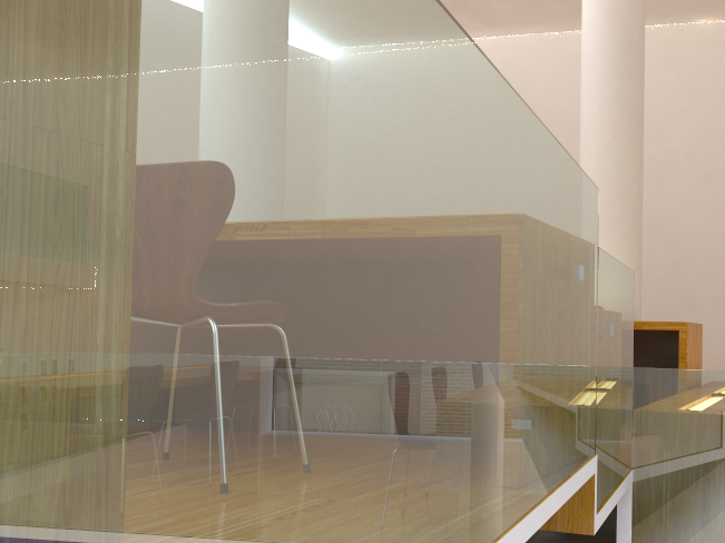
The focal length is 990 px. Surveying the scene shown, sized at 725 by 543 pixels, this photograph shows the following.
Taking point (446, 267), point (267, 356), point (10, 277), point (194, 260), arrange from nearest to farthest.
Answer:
point (10, 277) < point (194, 260) < point (267, 356) < point (446, 267)

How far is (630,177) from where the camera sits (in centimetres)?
664

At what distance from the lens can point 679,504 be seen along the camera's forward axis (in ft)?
12.2

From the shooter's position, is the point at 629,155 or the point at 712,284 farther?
the point at 712,284

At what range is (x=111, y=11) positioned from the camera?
0.60m

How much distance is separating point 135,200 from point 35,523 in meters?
0.21

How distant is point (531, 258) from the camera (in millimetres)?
1887

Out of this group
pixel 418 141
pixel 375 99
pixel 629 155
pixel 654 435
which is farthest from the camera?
pixel 629 155

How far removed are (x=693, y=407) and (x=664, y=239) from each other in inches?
184

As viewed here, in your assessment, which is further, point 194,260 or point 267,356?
point 267,356

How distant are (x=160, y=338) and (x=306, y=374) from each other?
0.80ft

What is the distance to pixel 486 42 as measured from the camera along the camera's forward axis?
8.92 m

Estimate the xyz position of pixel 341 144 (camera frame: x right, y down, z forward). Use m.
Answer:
(-0.02, -0.12, 0.96)

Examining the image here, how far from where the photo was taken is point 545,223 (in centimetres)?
202

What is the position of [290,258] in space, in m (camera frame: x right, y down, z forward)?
(-0.06, -0.01, 0.84)

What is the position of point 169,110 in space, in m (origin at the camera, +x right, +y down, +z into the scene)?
(-0.13, -0.11, 0.66)

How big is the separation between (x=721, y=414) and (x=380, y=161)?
299 cm

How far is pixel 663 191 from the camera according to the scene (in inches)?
322

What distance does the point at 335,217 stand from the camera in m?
0.94

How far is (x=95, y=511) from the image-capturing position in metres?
0.58

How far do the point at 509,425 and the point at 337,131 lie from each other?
0.90 meters

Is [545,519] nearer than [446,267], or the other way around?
[446,267]

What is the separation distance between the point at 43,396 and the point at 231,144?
0.90 feet
